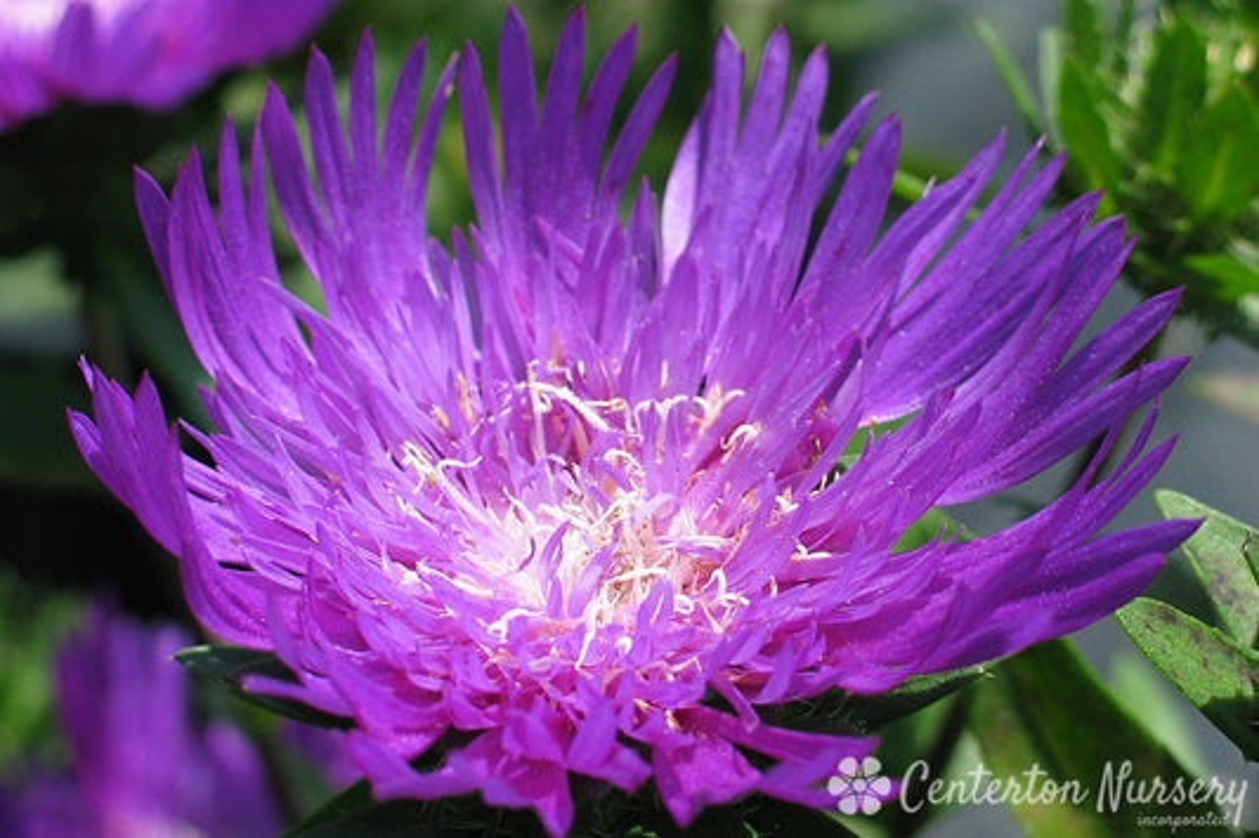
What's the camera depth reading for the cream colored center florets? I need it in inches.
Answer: 6 inches.
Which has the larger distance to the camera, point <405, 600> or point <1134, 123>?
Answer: Point <1134, 123>.
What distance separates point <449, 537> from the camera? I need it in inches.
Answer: 6 inches.
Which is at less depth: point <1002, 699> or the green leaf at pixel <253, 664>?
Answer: The green leaf at pixel <253, 664>.
